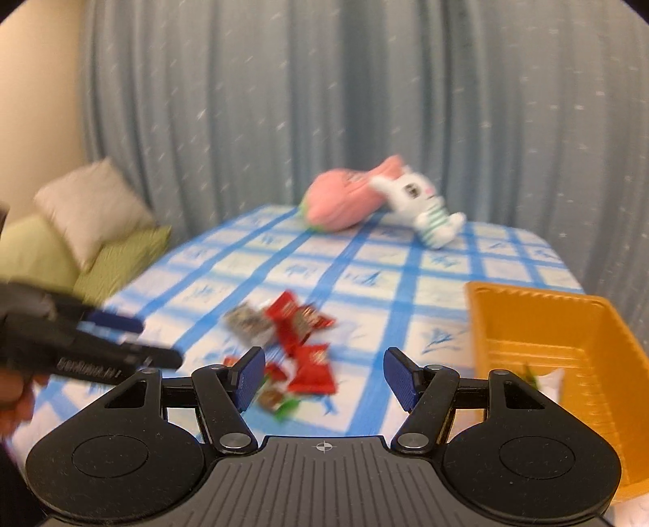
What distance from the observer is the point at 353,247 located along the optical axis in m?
0.589

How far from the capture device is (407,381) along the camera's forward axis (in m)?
0.098

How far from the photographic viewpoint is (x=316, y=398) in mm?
275

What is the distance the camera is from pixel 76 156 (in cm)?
103.1

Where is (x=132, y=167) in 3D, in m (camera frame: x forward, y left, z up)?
(1.083, 0.838, 0.503)

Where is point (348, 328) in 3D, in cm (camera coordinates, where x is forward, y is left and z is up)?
(37.0, -3.1, -5.8)

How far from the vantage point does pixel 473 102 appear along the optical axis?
60.0cm

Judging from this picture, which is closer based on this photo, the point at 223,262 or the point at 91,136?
the point at 223,262

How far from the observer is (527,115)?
22.92 inches

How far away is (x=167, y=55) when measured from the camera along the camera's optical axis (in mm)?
810

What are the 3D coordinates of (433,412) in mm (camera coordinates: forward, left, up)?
(68, -28, -33)

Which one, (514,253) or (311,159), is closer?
(514,253)

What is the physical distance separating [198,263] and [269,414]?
38.1 centimetres

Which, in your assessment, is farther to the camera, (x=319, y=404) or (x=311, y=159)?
(x=311, y=159)

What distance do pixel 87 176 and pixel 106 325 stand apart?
1.176 meters

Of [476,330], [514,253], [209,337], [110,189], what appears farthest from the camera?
[110,189]

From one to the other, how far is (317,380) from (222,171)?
35.50 inches

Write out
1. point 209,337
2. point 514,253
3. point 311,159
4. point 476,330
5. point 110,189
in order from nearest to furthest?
1. point 476,330
2. point 209,337
3. point 514,253
4. point 311,159
5. point 110,189

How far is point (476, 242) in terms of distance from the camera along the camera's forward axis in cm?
59.7

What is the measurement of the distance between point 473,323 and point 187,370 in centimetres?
30.5

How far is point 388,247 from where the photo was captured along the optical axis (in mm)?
581

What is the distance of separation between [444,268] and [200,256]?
0.462m

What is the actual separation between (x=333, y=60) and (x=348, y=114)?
17.4 cm
